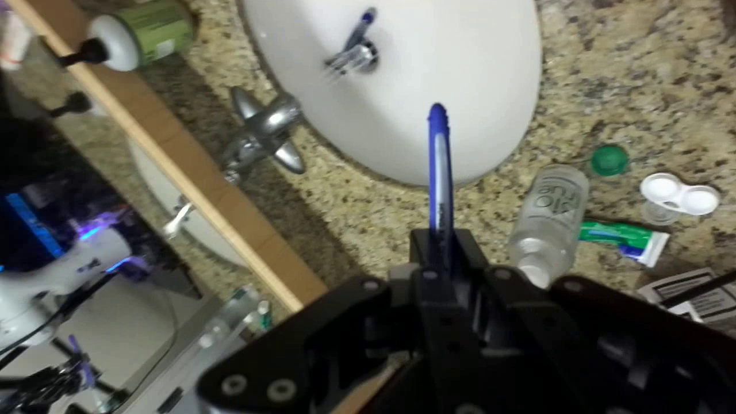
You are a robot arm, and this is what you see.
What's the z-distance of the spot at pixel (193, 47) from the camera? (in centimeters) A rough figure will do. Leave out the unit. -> 62
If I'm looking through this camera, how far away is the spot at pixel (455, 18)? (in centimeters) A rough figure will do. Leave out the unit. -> 45
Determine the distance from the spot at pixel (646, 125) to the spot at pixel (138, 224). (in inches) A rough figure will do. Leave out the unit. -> 54
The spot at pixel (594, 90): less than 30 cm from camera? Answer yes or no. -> no
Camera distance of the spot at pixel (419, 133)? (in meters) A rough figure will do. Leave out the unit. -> 0.54
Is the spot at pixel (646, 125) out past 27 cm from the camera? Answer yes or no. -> yes
